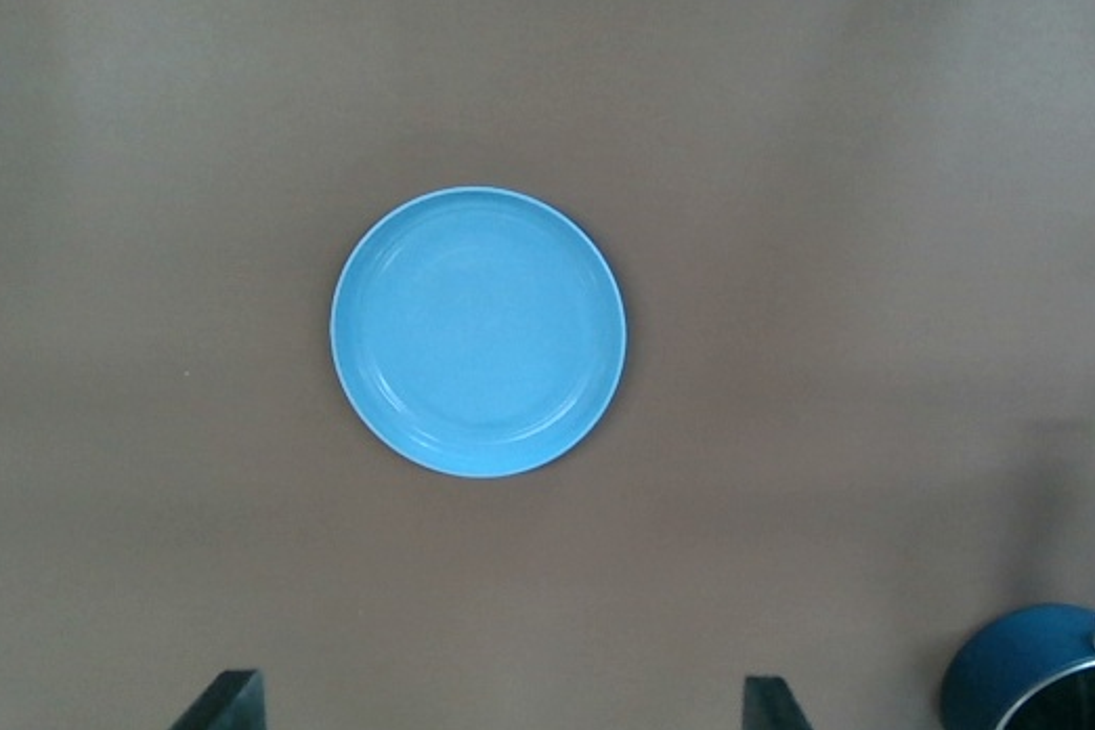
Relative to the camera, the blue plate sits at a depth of fifty-seven centimetres.
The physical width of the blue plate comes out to twenty centimetres.
